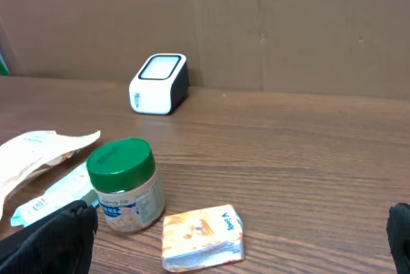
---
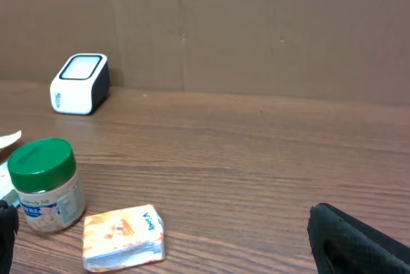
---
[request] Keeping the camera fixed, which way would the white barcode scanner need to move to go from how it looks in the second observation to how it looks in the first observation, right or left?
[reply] right
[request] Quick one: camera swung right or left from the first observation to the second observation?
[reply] right
